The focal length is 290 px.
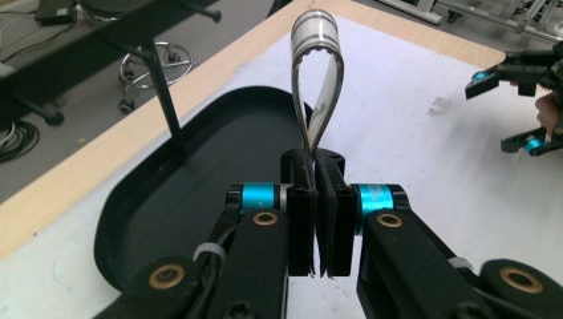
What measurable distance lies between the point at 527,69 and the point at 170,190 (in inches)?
17.99

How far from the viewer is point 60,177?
0.362 m

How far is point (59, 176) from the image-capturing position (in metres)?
0.363

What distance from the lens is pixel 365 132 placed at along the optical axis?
404 mm

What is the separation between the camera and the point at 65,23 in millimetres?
1715

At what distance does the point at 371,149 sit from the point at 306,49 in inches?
12.06

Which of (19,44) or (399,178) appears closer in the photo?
(399,178)

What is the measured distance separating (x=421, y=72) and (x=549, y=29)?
1850mm

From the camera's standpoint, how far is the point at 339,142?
0.389 metres

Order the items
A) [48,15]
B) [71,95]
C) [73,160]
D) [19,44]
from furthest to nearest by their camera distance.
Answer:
[48,15] → [19,44] → [71,95] → [73,160]

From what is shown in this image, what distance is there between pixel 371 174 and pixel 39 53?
192.9 centimetres

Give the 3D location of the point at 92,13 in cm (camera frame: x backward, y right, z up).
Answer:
(-97.3, -64.2, 49.4)

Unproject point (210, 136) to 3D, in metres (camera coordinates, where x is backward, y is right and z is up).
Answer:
(-0.382, -0.093, 0.030)

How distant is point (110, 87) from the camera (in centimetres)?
139.7

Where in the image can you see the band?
(320, 72)

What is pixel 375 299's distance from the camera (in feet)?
0.228

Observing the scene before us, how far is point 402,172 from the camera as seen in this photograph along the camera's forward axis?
365mm

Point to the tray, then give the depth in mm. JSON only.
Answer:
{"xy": [186, 193], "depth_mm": 330}

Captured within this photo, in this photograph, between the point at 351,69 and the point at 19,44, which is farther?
the point at 19,44
